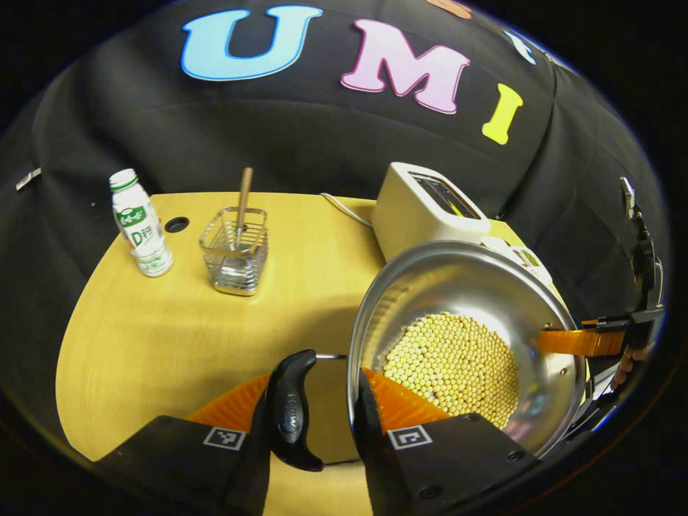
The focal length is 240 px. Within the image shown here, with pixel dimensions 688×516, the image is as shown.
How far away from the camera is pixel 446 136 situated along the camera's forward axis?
612mm

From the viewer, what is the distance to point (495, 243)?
495 mm

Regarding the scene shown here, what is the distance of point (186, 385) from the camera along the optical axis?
0.656 ft

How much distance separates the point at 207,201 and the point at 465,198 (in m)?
0.548

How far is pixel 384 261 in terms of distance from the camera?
455 millimetres

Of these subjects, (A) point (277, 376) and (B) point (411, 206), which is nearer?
(A) point (277, 376)

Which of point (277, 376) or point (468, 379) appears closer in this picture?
point (277, 376)

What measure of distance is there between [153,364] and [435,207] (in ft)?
1.485

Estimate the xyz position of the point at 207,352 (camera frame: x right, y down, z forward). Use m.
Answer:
(-0.170, 0.135, 0.244)

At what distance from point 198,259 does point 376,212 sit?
36.7 centimetres

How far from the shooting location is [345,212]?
55.6 cm

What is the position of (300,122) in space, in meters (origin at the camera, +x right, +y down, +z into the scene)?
(-0.105, -0.403, 0.524)

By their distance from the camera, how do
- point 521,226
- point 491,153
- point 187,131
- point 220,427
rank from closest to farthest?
point 220,427
point 187,131
point 491,153
point 521,226

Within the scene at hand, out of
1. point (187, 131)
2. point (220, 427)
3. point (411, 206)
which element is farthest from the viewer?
point (187, 131)

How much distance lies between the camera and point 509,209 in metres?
0.930

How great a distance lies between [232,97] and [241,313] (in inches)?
22.25

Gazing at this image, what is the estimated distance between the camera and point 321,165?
0.644m

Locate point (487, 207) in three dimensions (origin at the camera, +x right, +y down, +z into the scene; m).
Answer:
(0.650, -0.259, 0.910)

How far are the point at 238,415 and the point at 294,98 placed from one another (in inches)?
26.07

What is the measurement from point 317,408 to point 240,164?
66.0cm

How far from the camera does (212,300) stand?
0.304 m

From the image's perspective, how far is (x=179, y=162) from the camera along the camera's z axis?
0.485 m

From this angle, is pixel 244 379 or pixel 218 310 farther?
pixel 218 310
